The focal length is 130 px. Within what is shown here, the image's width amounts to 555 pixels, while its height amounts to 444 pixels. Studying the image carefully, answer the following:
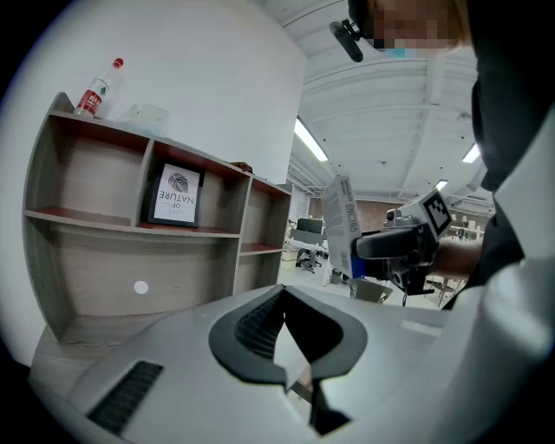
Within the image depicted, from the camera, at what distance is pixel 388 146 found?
1.83 meters

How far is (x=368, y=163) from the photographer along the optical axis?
2600 mm

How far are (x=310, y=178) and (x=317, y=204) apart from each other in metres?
1.37

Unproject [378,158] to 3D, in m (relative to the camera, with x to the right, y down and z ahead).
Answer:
(2.180, -1.384, 2.295)

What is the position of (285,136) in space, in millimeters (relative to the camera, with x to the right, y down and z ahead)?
(44, -537, 743)

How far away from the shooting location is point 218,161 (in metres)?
0.35

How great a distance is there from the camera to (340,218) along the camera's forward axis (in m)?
0.18

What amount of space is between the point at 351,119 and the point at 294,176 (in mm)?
2634

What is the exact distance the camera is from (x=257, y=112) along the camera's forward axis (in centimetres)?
55.9

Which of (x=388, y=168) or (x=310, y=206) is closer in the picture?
(x=388, y=168)

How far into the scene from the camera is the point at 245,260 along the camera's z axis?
0.63 m

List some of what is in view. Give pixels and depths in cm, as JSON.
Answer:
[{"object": "box", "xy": [341, 226], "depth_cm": 18.5}]

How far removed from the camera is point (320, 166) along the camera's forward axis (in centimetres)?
338.6

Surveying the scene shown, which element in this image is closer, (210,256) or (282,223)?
(210,256)

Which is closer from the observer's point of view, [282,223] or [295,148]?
[282,223]

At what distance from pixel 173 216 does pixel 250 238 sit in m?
0.36

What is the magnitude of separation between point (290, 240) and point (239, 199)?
250.7cm

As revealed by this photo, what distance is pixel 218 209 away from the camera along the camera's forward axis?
493 mm
